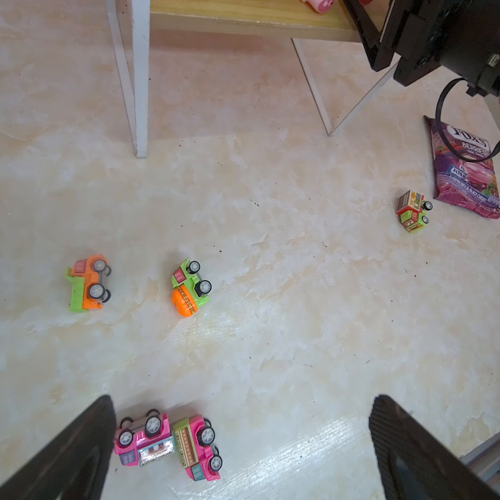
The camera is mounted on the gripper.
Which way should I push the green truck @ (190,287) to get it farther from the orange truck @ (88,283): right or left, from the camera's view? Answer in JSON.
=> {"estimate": "right"}
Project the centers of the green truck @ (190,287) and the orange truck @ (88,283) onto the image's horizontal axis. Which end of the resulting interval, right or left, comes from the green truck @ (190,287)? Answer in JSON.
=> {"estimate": "right"}
